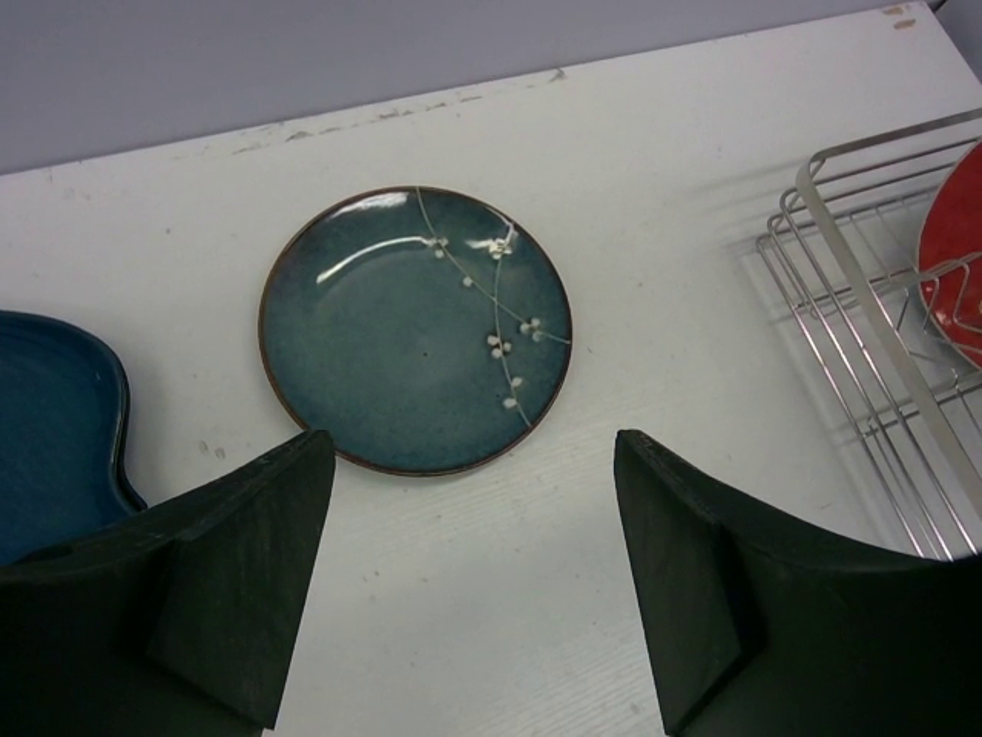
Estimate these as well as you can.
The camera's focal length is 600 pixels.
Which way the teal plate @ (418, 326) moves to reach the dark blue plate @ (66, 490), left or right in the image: left.
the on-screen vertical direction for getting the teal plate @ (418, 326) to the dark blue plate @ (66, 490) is down
